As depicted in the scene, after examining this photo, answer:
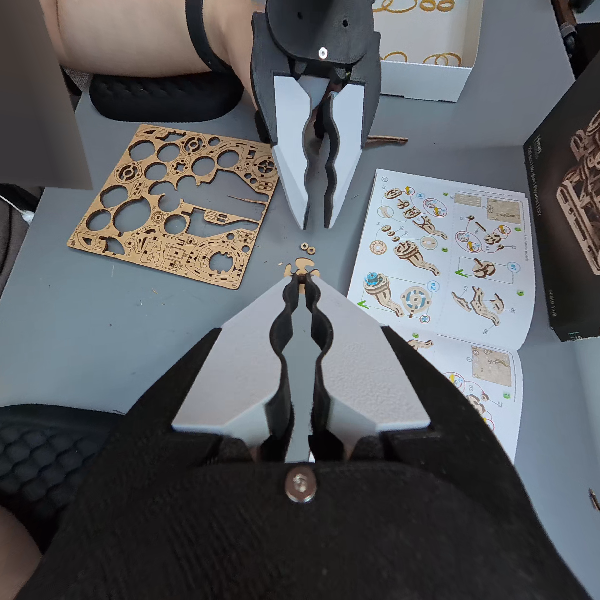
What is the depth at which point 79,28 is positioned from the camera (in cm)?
27.1

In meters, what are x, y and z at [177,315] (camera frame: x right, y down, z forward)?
(-0.111, 0.014, 0.245)

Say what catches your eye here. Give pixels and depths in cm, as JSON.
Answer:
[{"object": "small clover-shaped wooden disc", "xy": [300, 266], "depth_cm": 24.8}, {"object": "washers", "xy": [307, 248], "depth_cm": 25.0}, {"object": "punched plywood sheet", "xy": [170, 209], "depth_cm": 27.8}, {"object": "dark kit box", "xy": [588, 205], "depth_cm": 18.5}]

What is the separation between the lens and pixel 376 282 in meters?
0.222

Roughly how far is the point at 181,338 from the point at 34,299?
0.156 metres

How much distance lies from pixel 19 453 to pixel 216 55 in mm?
380

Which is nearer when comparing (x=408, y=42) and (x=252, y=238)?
(x=252, y=238)

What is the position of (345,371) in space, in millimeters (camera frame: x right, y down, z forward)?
(14, 21, 78)

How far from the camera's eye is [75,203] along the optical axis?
29.2cm

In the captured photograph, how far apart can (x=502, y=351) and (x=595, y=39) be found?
39.1 cm

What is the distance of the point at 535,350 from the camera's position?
8.20 inches

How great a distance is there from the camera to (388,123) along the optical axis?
28.7 cm

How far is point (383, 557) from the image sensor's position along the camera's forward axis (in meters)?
0.041

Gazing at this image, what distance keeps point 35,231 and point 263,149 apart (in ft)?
0.836

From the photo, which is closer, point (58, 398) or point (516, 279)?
point (516, 279)

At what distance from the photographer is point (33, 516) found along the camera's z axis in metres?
0.191

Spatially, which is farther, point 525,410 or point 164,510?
point 525,410

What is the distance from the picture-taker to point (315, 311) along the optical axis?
10.5cm
